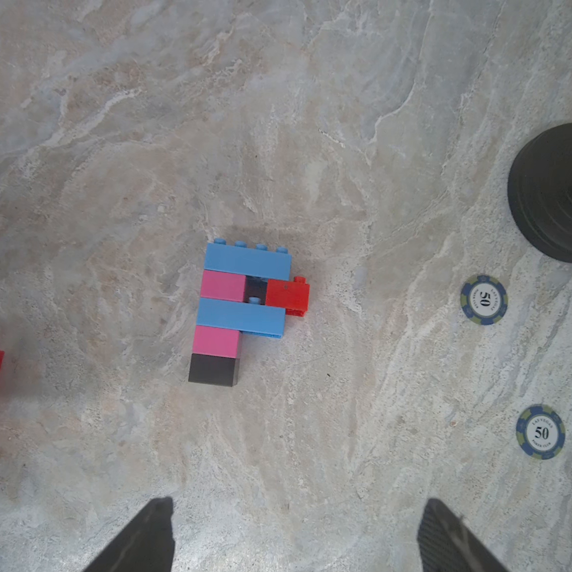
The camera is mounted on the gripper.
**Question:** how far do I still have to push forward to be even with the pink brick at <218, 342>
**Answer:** The axial distance from the jaws to the pink brick at <218, 342> is 15.0 centimetres.

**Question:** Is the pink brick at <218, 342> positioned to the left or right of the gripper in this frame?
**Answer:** In the photo, the pink brick at <218, 342> is found to the left of the gripper.

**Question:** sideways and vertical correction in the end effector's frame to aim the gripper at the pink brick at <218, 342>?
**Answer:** Aligning the claw with the pink brick at <218, 342> in the gripper frame takes 5.6 centimetres to the left and 3.6 centimetres down.

